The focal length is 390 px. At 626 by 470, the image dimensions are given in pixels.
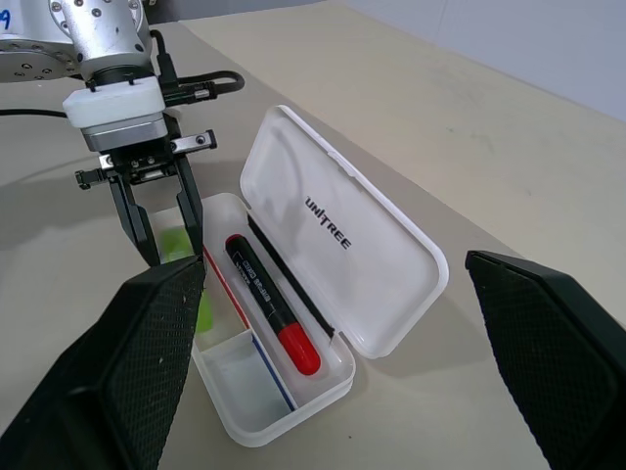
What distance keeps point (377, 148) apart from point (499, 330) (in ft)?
1.240

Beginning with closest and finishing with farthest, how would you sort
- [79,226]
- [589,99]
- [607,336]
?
[607,336] < [79,226] < [589,99]

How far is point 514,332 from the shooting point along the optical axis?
0.264 ft

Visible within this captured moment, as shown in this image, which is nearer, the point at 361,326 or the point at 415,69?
the point at 361,326

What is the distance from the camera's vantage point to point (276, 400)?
0.762 ft

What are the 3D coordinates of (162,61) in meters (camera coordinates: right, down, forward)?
(-0.104, -0.125, 0.276)

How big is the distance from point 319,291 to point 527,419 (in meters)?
0.201

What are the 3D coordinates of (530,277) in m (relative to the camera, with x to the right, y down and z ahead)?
(0.044, 0.008, 0.076)

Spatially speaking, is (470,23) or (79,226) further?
(470,23)

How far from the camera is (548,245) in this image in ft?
1.134

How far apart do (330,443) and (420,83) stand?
52.3 centimetres

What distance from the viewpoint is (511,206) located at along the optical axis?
0.385 metres

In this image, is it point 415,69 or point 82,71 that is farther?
point 415,69

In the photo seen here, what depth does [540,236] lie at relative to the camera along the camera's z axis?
35.4 cm

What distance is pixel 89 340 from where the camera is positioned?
0.202ft

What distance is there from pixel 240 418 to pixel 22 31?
0.265 m

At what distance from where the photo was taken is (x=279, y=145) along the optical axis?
0.300 meters

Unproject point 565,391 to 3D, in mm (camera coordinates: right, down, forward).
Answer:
(44, 27, 65)

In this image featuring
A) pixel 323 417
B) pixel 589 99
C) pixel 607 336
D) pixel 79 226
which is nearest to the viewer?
pixel 607 336

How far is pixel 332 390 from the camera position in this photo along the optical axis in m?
0.230

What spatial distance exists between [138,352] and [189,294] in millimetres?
27

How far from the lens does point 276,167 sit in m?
0.304

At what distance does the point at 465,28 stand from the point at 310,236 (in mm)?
586
